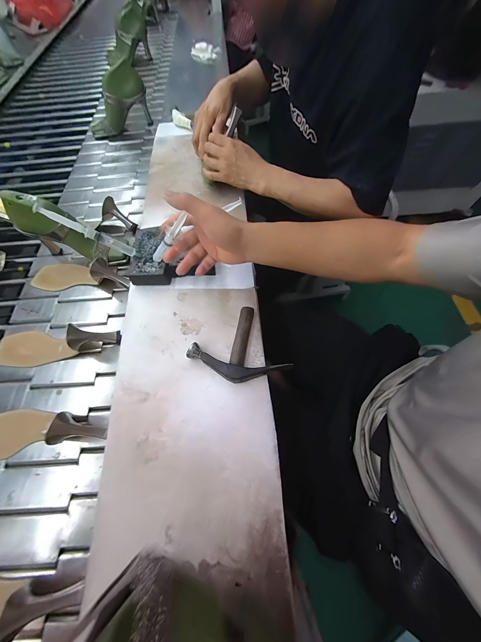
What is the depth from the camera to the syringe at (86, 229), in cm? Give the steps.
Edge pixels: (33, 205), (140, 257)
True size across the view ≈ 21.2 cm
Apparent size = sqrt((140 - 33)^2 + (257 - 205)^2) = 119 px
Focal length ≈ 230 px
Depth = focal length * true size / apparent size = 230 * 21.2 / 119 = 41.0 cm
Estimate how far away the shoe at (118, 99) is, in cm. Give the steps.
Edge pixels: (120, 61), (120, 134)
True size across the view ≈ 25.1 cm
Apparent size = 134 - 61 = 73 px
Depth = focal length * true size / apparent size = 230 * 25.1 / 73 = 79.1 cm
